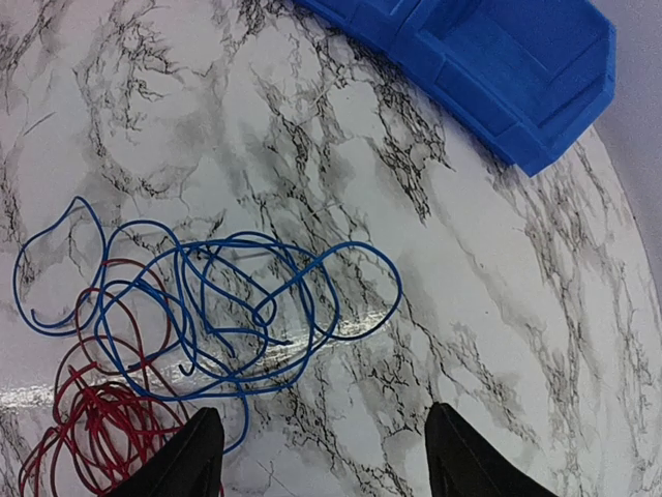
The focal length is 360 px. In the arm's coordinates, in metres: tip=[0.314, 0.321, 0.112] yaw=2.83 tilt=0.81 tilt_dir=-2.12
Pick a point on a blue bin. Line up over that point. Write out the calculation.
Blue bin: pixel (522, 69)
Going straight down, the gripper lands at: (281, 395)
Error right in the image ≈ 0.260 m
Error up in the image ≈ 0.315 m
Image right, in the arm's axes = (cos(yaw), sin(yaw)) = (cos(2.83), sin(2.83)) = (-0.952, 0.307)
Image up, in the arm's axes = (-sin(yaw), cos(yaw)) = (-0.307, -0.952)
Move = error right * image right + error up * image up = 0.260 * (-0.952, 0.307) + 0.315 * (-0.307, -0.952) = (-0.344, -0.220) m
Goal = tip + move = (0.314, 0.321) + (-0.344, -0.220) = (-0.030, 0.101) m
Distance to move = sqrt((-0.344)^2 + (-0.220)^2) = 0.408 m
Already lined up (within 0.02 m)? 0.408 >= 0.02, so no
